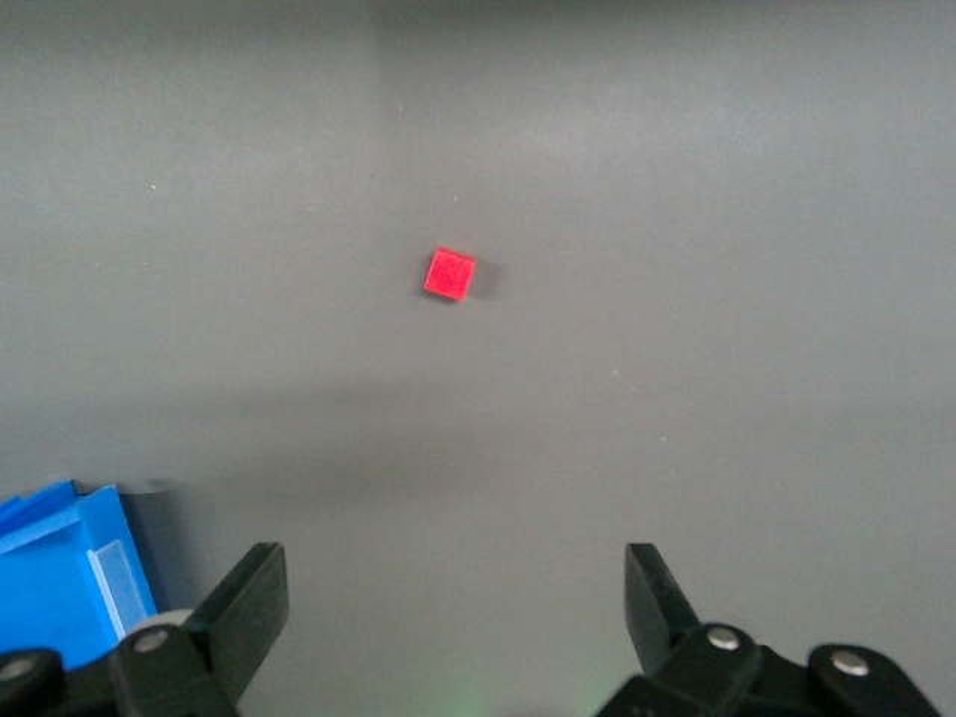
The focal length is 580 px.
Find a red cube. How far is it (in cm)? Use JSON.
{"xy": [450, 275], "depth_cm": 50.8}
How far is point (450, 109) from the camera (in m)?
0.497
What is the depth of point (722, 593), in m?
0.614
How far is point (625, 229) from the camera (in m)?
0.522
